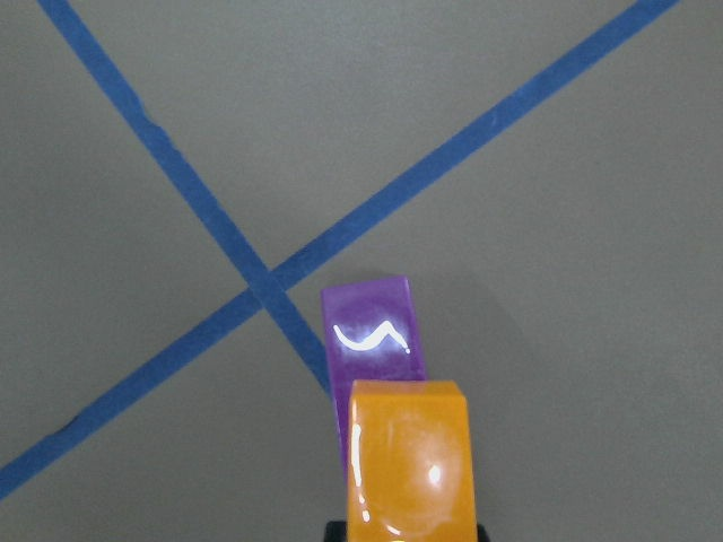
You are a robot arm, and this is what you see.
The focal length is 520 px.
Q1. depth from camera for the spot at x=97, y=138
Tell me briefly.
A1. The depth is 21.1cm.

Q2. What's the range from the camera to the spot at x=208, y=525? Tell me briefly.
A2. 20.2cm, roughly.

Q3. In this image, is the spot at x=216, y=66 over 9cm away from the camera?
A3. yes

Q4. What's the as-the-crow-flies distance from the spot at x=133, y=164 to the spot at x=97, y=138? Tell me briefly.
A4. That's roughly 1.9cm.

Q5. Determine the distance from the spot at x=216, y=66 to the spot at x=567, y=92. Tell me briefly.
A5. Estimated: 13.9cm.

